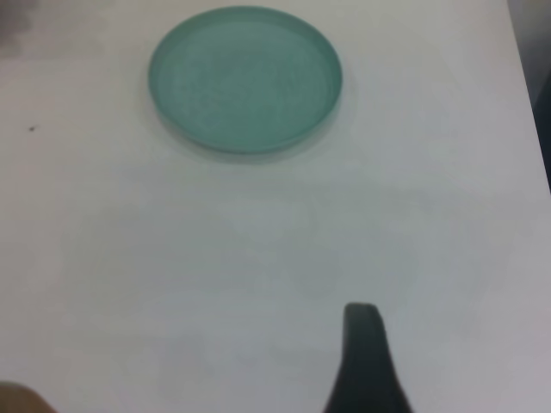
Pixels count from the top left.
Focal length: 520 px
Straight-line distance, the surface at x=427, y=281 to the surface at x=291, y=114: 9in.
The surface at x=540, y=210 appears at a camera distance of 20in.
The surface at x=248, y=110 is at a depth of 21in.
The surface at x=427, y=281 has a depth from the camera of 18in.
